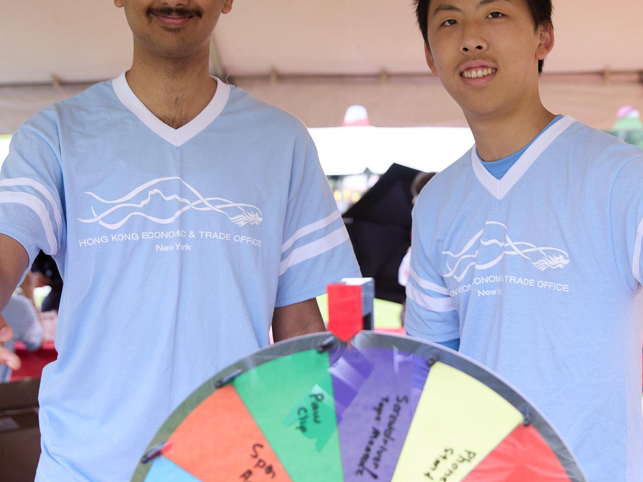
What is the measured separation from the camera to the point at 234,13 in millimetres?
4199

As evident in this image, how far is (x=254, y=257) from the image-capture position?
1.35 m

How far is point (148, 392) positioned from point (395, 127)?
3817mm

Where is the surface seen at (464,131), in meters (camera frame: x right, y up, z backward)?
(0.98, 0.75, -5.24)

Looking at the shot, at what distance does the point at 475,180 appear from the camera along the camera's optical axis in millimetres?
1372

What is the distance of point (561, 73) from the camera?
463 centimetres

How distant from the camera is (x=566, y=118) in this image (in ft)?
4.35

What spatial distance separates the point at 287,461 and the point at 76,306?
721 millimetres

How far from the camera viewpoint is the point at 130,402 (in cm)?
129

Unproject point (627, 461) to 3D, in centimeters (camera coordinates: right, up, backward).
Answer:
(46, -33, -113)

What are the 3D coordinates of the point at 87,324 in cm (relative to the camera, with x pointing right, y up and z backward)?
(-37, -13, -132)

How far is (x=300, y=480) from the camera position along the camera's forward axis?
705 millimetres

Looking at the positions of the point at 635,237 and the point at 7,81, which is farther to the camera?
the point at 7,81

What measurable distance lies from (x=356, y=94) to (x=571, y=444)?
3.88 m

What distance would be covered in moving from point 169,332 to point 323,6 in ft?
10.3

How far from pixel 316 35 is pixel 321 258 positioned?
3.15 m

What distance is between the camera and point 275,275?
1402mm

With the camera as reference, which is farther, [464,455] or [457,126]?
[457,126]

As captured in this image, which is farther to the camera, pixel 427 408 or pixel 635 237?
pixel 635 237

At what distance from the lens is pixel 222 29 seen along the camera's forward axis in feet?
14.3

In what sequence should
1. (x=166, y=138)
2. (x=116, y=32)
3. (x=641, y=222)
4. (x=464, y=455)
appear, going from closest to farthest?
1. (x=464, y=455)
2. (x=641, y=222)
3. (x=166, y=138)
4. (x=116, y=32)

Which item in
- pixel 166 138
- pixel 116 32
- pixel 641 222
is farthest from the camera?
pixel 116 32

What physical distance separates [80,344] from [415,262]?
0.59 meters
